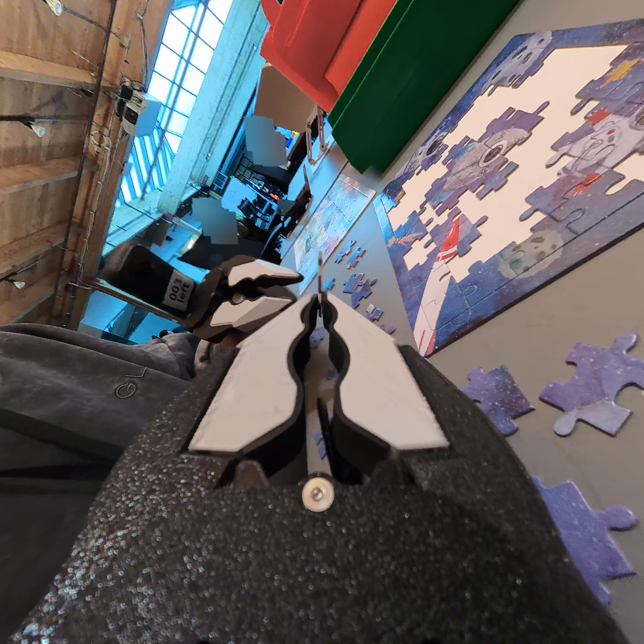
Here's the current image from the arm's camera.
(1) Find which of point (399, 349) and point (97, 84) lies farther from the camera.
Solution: Probably point (97, 84).
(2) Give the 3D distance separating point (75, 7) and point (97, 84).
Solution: The distance is about 0.65 m.
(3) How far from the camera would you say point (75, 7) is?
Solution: Its depth is about 3.01 m.
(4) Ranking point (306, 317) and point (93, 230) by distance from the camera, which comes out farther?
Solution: Point (93, 230), I'd say.
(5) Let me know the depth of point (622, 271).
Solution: It's roughly 0.12 m from the lens.
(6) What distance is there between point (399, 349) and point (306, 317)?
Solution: Straight line: 0.04 m.
